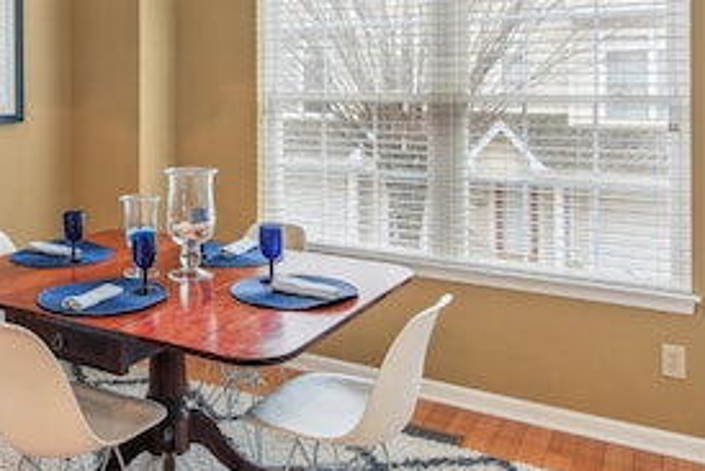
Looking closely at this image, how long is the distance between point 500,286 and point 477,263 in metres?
0.13

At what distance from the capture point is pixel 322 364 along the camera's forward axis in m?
3.76

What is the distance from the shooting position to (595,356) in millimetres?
3266

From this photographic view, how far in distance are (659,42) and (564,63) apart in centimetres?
32

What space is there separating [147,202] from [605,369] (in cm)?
190

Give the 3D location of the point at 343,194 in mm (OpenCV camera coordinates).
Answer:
(-60, -200, 3632)

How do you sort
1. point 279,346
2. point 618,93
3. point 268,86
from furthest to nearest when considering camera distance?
point 268,86 → point 618,93 → point 279,346

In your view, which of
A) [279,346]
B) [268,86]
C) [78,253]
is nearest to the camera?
[279,346]

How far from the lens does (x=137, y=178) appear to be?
11.9 ft

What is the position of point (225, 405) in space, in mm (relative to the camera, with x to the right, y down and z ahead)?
(-548, 699, 3266)

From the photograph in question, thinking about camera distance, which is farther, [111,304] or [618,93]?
[618,93]

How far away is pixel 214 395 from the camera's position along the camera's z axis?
3385mm

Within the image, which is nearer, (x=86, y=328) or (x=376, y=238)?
(x=86, y=328)

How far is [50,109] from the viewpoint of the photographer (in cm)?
363

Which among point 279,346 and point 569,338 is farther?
point 569,338

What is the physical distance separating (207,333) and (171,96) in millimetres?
2217

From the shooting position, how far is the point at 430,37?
131 inches

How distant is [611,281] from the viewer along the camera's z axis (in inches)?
126

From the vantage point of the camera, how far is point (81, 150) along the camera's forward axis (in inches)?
149

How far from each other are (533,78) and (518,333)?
103cm

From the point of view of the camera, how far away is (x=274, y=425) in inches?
83.6

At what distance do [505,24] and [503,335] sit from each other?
1.27 meters

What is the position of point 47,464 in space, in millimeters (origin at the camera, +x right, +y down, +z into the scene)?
(-1094, 817, 2699)
